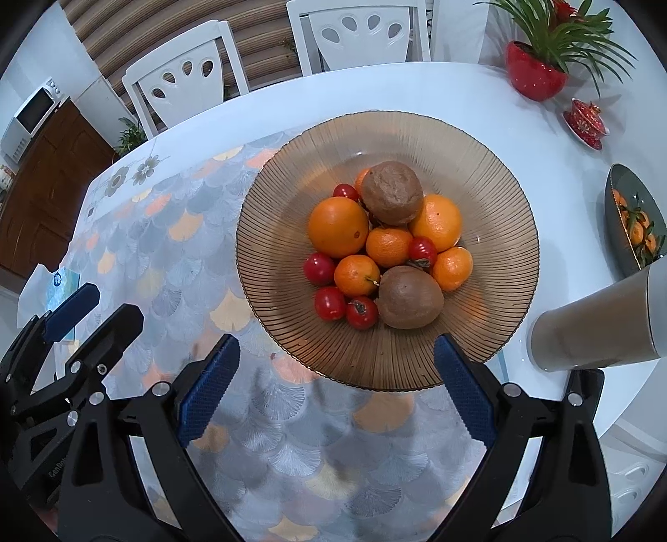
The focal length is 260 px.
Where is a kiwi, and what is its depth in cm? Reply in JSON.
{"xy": [411, 299], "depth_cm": 18.9}
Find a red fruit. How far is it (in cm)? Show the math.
Location: (318, 268)
Endpoints: (315, 285), (321, 253)
Apparent span = √((321 − 315)² + (285 − 253)²) = 33 px
True span ≈ 3.0 cm
Distance from the camera = focal length × true span / apparent span = 260 × 3.0 / 33 = 23.6 cm
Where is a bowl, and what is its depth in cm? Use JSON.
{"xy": [383, 358], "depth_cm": 20.1}
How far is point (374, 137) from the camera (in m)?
0.262
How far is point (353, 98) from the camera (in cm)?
37.5
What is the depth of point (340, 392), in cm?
22.1
